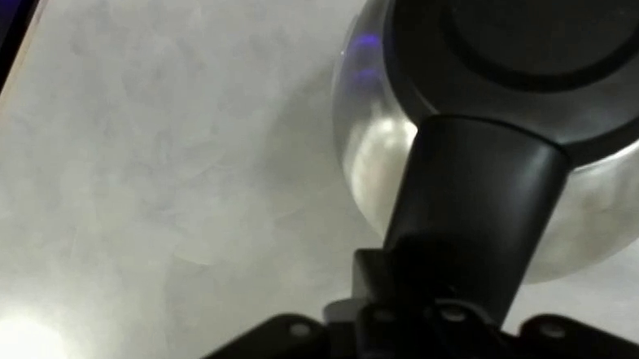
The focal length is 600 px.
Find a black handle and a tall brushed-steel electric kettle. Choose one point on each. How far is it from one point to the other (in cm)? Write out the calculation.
Black handle: at (486, 173), depth ≈ 16.4 cm
Tall brushed-steel electric kettle: at (529, 76), depth ≈ 16.5 cm
Offset in the image plane ≈ 3.0 cm
Depth offset = 16.5 - 16.4 = 0.1 cm
Distance = sqrt(offset in the image plane^2 + depth offset^2) = sqrt(3.0^2 + 0.1^2) = 3.0 cm
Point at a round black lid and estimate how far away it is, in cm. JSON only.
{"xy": [540, 39], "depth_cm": 16.5}
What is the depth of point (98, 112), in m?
0.45
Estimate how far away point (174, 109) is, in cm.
43.7
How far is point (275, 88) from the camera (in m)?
0.42
